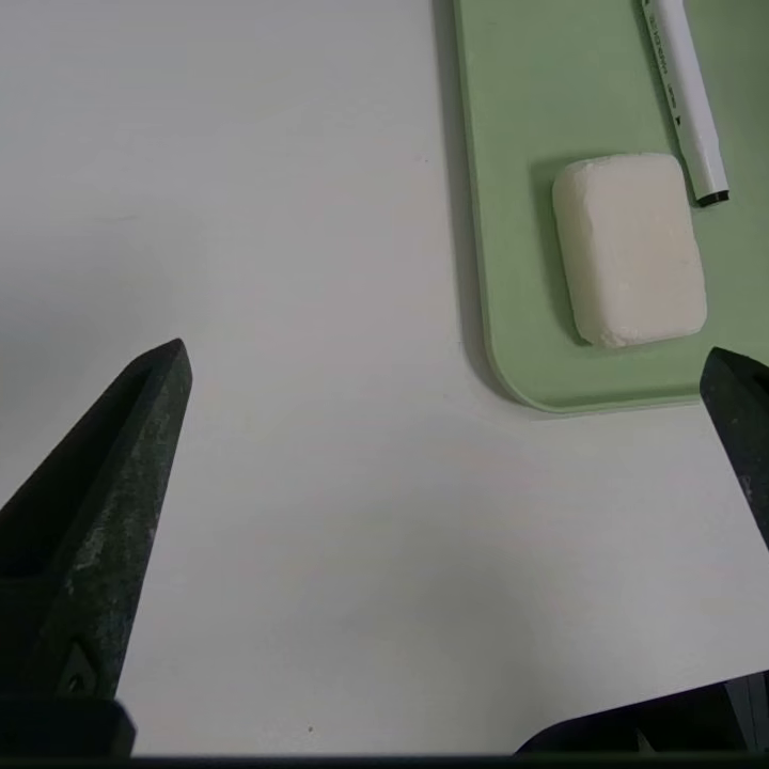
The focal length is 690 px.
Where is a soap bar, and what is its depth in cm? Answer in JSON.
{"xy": [622, 212], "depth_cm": 30.6}
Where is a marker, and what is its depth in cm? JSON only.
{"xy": [670, 38], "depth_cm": 33.7}
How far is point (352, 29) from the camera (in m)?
0.306
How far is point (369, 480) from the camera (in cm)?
29.6
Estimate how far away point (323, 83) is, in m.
0.300
